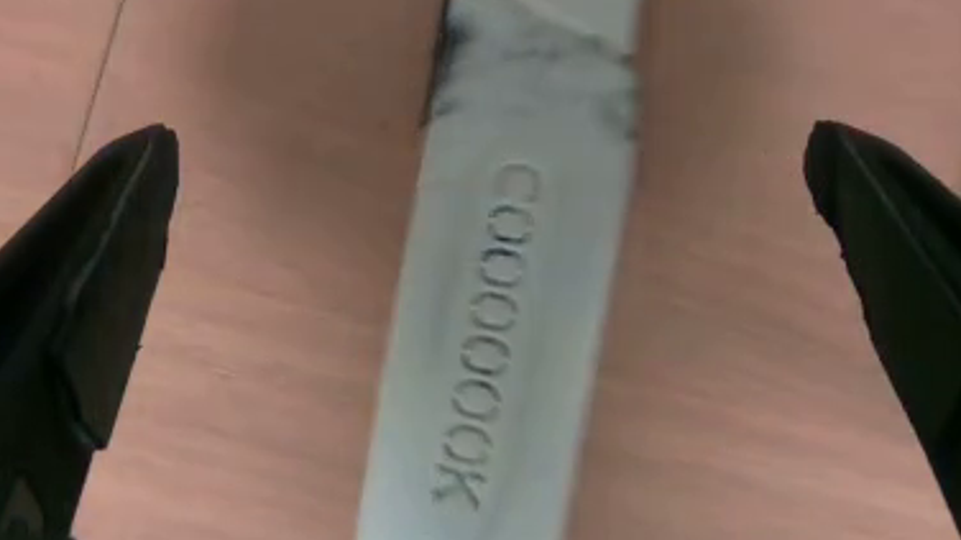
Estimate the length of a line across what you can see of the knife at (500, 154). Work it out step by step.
Real span ≈ 4.6 cm
Edges: (425, 142), (632, 177)
Span in pixels = √((632 − 425)² + (177 − 142)²) = 210 px
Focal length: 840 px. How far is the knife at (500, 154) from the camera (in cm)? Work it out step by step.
Distance from the camera = focal length × real span ÷ span in pixels = 840 × 4.6 ÷ 210 = 18.4 cm
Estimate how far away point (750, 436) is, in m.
0.191
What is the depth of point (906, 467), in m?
0.191
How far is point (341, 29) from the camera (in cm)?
20.2
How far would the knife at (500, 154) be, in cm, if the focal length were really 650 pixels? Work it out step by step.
Distance from the camera = focal length × real span ÷ span in pixels = 650 × 4.6 ÷ 210 = 14.2 cm
